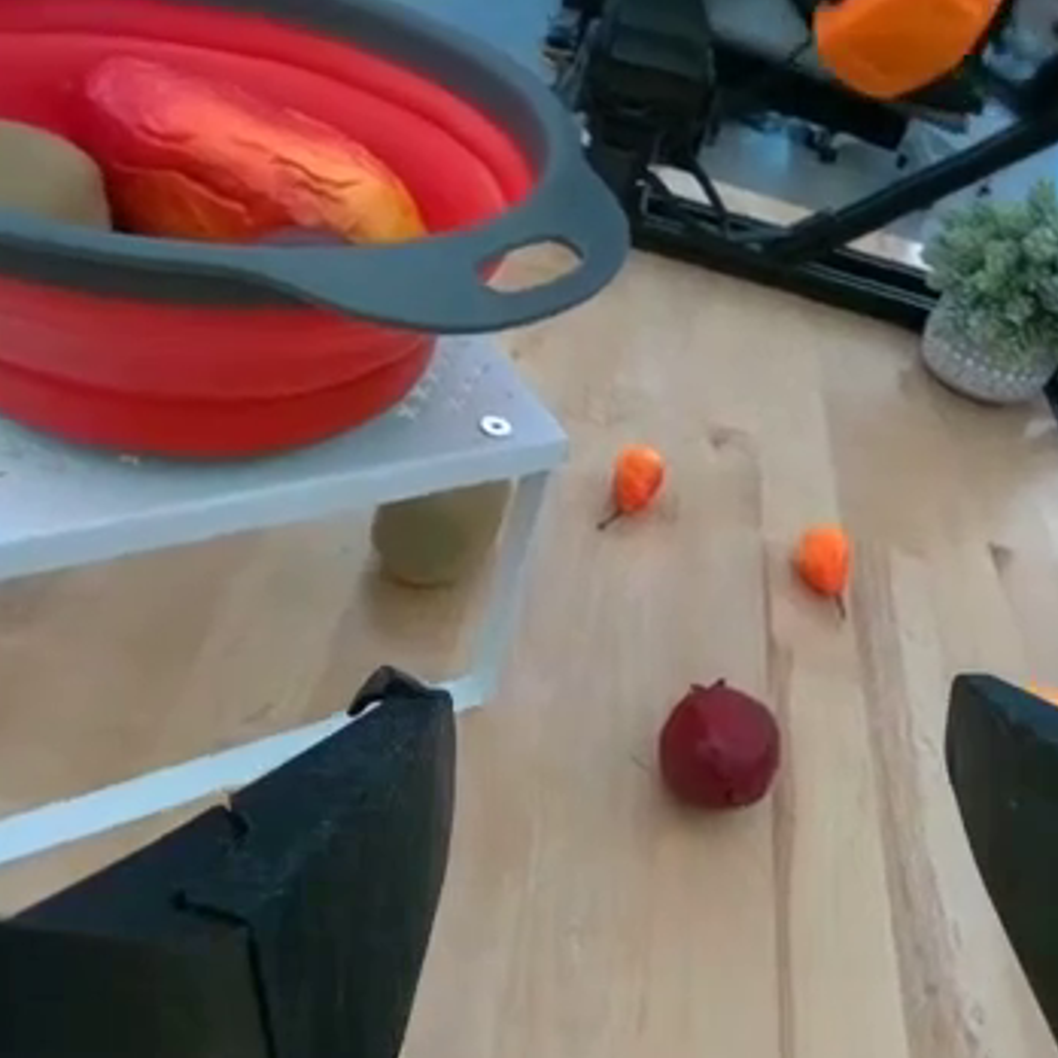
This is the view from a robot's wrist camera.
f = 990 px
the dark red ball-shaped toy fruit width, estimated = 45 millimetres
